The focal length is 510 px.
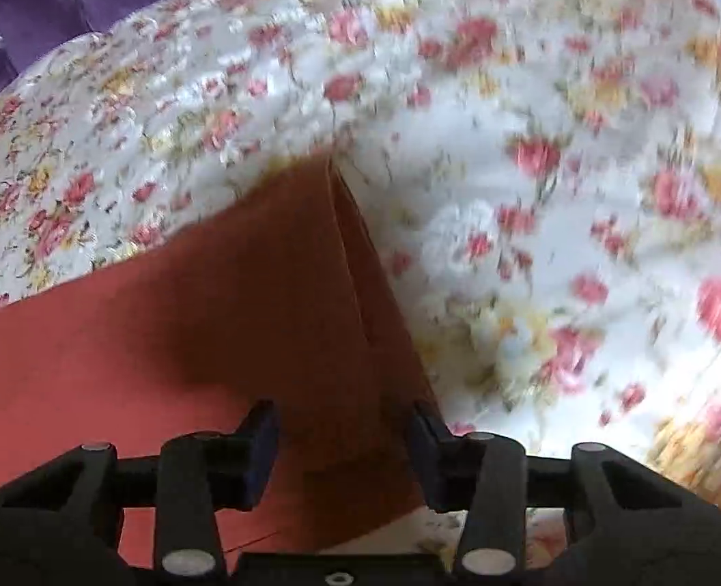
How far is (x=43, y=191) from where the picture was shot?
11.13 inches

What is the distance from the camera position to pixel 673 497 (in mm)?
68

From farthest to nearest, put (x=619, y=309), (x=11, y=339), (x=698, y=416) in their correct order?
(x=11, y=339) → (x=619, y=309) → (x=698, y=416)

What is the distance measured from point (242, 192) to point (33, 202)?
164mm

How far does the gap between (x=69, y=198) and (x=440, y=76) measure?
227mm

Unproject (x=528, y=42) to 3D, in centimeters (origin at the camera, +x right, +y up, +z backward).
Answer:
(9.6, 14.2, -25.4)

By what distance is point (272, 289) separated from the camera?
19.0 centimetres

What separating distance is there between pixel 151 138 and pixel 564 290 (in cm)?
23.9

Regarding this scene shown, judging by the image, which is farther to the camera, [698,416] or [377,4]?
[377,4]

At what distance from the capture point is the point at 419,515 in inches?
5.75

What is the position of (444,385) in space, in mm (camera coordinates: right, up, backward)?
(30, -32, -176)

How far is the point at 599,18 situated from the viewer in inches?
10.18

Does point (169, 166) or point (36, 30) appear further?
point (36, 30)

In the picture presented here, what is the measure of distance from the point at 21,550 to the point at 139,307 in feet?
0.571

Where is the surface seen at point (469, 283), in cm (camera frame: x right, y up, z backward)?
(4.1, 0.4, -19.2)

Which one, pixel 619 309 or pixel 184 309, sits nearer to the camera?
pixel 619 309

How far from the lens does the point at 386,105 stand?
9.63 inches

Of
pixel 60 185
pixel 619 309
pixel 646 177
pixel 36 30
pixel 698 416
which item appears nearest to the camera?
pixel 698 416

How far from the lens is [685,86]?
0.220m

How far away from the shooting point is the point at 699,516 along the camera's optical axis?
0.058 metres

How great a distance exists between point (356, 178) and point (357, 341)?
85 mm

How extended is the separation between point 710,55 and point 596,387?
0.227 m

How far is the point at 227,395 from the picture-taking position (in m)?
0.182
